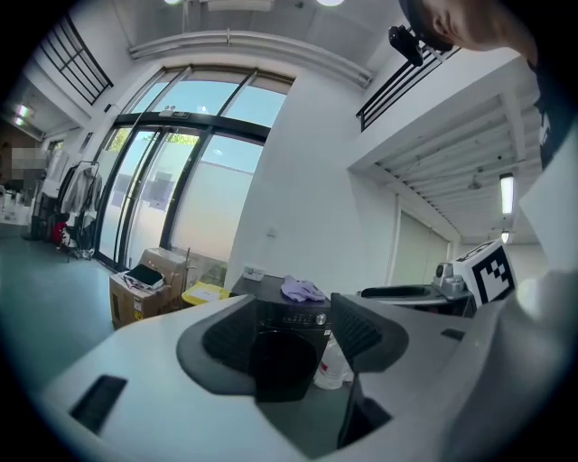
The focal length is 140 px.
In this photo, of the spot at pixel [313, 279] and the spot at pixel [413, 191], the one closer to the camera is the spot at pixel [313, 279].
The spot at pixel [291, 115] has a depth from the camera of 1.62 meters.
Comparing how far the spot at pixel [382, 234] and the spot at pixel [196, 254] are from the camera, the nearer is the spot at pixel [196, 254].
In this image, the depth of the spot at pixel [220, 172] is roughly 1.67 meters.
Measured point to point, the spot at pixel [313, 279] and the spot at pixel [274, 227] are 0.77 meters apart.
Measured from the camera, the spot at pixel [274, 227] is 1.47 meters away.
